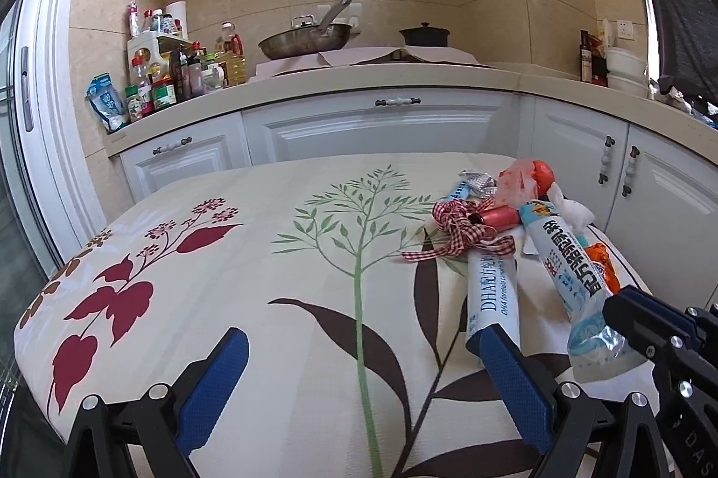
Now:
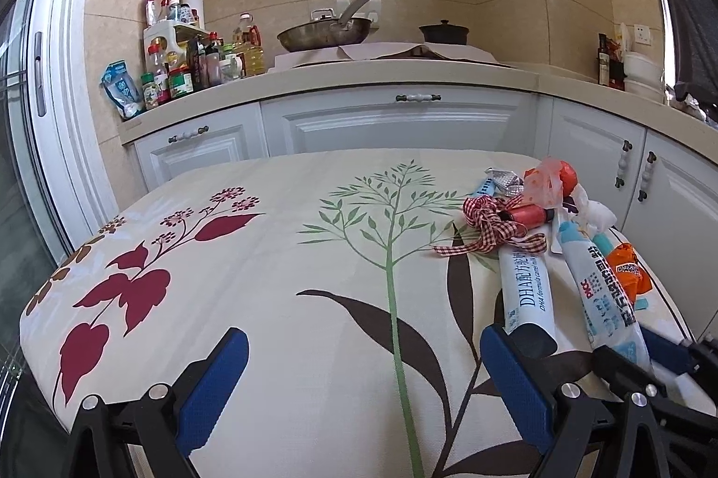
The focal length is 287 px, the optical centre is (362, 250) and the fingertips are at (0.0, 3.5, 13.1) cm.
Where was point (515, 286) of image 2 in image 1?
[479, 290]
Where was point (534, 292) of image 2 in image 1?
[497, 296]
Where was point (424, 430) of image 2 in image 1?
[384, 434]
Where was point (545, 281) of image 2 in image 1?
[511, 284]
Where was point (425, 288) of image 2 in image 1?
[392, 294]
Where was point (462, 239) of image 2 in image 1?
[432, 243]
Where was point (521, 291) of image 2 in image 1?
[483, 295]
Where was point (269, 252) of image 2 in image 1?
[245, 262]
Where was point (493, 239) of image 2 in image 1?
[461, 242]
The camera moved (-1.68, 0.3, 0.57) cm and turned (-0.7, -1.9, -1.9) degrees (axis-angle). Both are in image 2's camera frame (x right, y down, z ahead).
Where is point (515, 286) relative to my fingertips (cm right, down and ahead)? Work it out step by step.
Match in image 1: (479, 290)
Lens distortion: too large to triangulate
Estimated depth ≈ 15.2 cm
Right of the camera ≈ 9.1 cm
Down from the camera ≈ 2.1 cm
Offset = (right, down, depth) - fingertips = (9.1, 2.1, 15.2) - (0.0, 3.5, 13.1) = (9.1, -1.4, 2.1) cm
If I closed now, would that point be between the fingertips? no
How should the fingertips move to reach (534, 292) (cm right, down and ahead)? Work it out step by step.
Match in image 1: (497, 296)
Lens distortion: too large to triangulate
Estimated depth ≈ 14.0 cm
Right of the camera ≈ 9.7 cm
Down from the camera ≈ 2.4 cm
Offset = (right, down, depth) - fingertips = (9.7, 2.4, 14.0) - (0.0, 3.5, 13.1) = (9.7, -1.1, 0.9) cm
If I closed now, would that point be between the fingertips? no
